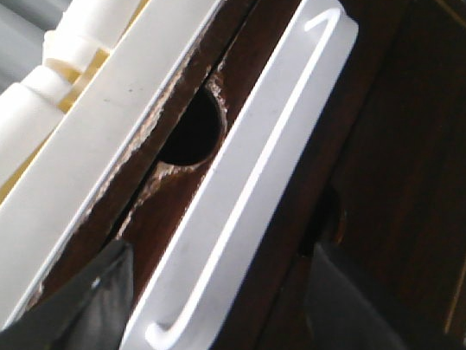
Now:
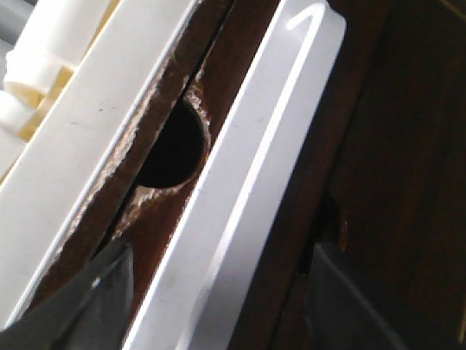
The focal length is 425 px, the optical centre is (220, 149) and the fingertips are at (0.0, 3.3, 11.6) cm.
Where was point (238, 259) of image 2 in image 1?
[244, 234]
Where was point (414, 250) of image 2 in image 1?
[407, 244]
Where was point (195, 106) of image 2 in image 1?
[215, 94]
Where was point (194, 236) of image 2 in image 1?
[207, 212]
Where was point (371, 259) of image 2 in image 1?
[366, 247]
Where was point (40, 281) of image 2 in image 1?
[69, 239]
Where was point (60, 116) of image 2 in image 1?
[95, 93]
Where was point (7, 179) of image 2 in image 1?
[46, 145]
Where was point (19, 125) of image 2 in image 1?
[58, 97]
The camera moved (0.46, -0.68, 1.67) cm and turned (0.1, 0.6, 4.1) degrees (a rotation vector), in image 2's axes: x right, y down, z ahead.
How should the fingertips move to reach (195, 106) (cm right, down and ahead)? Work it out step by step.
In image 1: (215, 94)
Lens distortion: small
Without the rotation = (215, 94) rotated by (-0.1, -0.6, -4.1) degrees = (207, 95)
Parallax in x = 207 - 195 = 12 px
Pixels from centre = 207 - 220 = -13 px
Depth = (focal length * move right - pixels from centre * move ahead) / parallax = (425 * 0.46 - (-13) * 1.67) / 12 = (195.5 - (-21.71)) / 12 = 217.21 / 12 = 18.1 cm
Right of the camera = (x - centre x) * depth / focal length = (195 - 220) * 18.1 / 425 = -1.1 cm
Down from the camera = (y - centre y) * depth / focal length = (106 - 149) * 18.1 / 425 = -1.8 cm
From the fingertips = (right, down, depth) - fingertips = (-1.1, -1.8, 18.1) - (0.0, 3.3, 11.6) = (-1.1, -5.1, 6.5) cm
If I closed now, would that point be between the fingertips? no
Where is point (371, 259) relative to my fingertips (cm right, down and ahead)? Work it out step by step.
In image 1: (366, 247)
Lens distortion: small
Without the rotation = (366, 247) rotated by (-0.1, -0.6, -4.1) degrees = (368, 237)
Parallax in y = 237 - 259 = -22 px
Pixels from centre = 237 - 149 = 88 px
Depth = (focal length * move down - pixels from centre * move ahead) / parallax = (425 * (-0.68) - 88 * 1.67) / (-22) = (-289 - 146.96) / (-22) = -435.96 / (-22) = 19.8 cm
Right of the camera = (x - centre x) * depth / focal length = (371 - 220) * 19.8 / 425 = 7.0 cm
Down from the camera = (y - centre y) * depth / focal length = (259 - 149) * 19.8 / 425 = 5.1 cm
From the fingertips = (right, down, depth) - fingertips = (7.0, 5.1, 19.8) - (0.0, 3.3, 11.6) = (7.0, 1.8, 8.2) cm
If I closed now, would that point be between the fingertips? no
